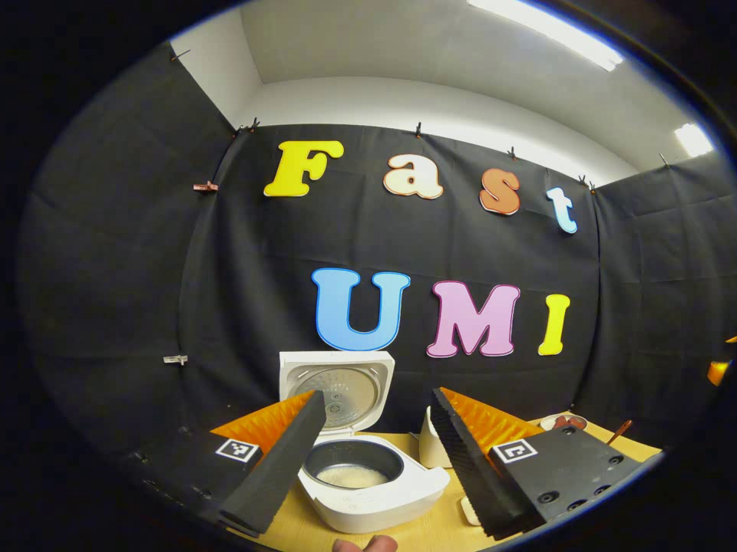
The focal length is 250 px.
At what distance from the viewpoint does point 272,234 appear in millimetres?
834

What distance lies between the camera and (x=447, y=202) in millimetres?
897

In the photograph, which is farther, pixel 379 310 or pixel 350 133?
pixel 350 133

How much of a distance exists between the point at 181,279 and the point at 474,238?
1.117m

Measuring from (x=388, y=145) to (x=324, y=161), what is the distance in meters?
0.297

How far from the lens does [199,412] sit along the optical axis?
65.2 centimetres

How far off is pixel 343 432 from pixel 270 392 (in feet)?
1.367

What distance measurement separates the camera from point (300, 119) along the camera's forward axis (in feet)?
3.166

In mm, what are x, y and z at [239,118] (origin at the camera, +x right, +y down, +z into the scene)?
(-720, -990, 947)

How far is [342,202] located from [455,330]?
0.663m

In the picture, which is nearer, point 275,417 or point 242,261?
point 275,417

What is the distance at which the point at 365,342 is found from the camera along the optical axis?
791 millimetres

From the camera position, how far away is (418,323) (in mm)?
810

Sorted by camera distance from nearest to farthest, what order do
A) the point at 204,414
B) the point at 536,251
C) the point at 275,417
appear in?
the point at 275,417
the point at 204,414
the point at 536,251

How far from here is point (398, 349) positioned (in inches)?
31.14

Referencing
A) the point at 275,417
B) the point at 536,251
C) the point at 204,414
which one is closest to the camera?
the point at 275,417

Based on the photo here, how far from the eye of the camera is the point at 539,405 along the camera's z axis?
75.2cm

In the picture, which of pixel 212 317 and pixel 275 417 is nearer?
pixel 275 417

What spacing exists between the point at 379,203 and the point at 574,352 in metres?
1.168

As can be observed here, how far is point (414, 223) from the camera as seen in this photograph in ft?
2.878

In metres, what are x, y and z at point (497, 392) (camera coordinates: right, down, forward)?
(0.498, 0.513, 0.757)

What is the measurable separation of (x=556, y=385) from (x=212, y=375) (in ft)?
4.791

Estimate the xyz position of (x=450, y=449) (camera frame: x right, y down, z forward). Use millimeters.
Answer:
(39, 95, 85)
